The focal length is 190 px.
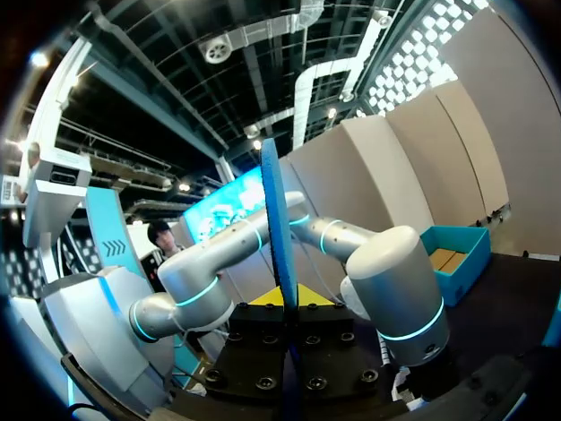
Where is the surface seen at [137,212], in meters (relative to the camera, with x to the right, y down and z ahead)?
(-5.582, 0.039, 5.809)

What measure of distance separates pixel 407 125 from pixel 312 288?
2250 millimetres

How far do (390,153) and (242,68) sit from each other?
5161 mm

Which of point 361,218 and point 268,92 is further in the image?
point 268,92

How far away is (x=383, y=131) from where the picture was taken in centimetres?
176.7

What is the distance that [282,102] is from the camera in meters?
5.957

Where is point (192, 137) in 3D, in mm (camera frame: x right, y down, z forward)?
(-2992, -2458, 5531)

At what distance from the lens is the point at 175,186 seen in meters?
6.653

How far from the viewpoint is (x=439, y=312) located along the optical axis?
135mm

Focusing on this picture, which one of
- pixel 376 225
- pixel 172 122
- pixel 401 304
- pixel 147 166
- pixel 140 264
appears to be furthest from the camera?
pixel 147 166

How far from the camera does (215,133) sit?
20.328ft

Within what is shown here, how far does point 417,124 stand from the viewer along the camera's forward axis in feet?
5.266

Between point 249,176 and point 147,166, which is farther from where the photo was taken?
point 147,166

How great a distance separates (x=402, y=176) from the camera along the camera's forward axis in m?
1.740

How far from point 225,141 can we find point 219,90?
247.7cm

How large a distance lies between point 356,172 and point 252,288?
5.437ft

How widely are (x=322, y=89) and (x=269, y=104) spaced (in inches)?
85.09

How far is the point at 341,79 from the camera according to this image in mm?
5445

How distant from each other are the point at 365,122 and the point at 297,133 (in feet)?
19.697

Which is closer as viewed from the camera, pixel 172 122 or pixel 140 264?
pixel 140 264

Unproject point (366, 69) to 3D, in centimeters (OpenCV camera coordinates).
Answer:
(290.9, -499.5, 471.2)

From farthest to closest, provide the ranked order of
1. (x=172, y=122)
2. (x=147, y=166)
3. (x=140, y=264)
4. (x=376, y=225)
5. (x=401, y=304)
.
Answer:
(x=147, y=166), (x=172, y=122), (x=140, y=264), (x=376, y=225), (x=401, y=304)

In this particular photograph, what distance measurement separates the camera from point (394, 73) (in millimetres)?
3962
